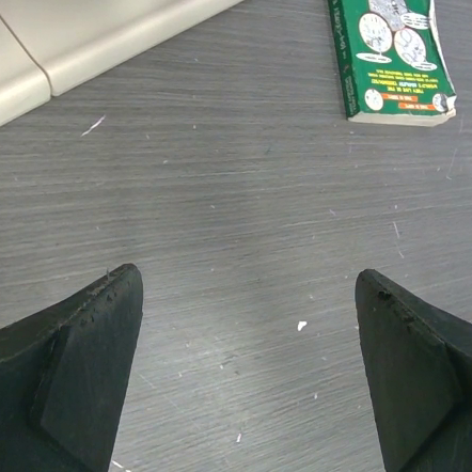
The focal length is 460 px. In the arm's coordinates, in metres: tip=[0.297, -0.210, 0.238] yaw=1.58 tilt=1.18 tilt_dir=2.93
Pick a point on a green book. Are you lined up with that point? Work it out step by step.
Green book: at (395, 79)
Spot straight below the gripper: (109, 312)
Gap right in the image ≈ 0.264 m
Gap up in the image ≈ 0.247 m
Image right, in the arm's axes = (cos(yaw), sin(yaw)) = (cos(1.58), sin(1.58)) = (-0.009, 1.000)
Image up, in the arm's axes = (-sin(yaw), cos(yaw)) = (-1.000, -0.009)
Move = gap right × image right + gap up × image up = 0.264 × (-0.009, 1.000) + 0.247 × (-1.000, -0.009) = (-0.249, 0.262) m
New position = tip + move = (0.297, -0.210) + (-0.249, 0.262) = (0.048, 0.052) m
Length of the move = √((-0.249)² + 0.262²) = 0.361 m
Lined up (within 0.02 m)? 0.361 ≥ 0.02, so no
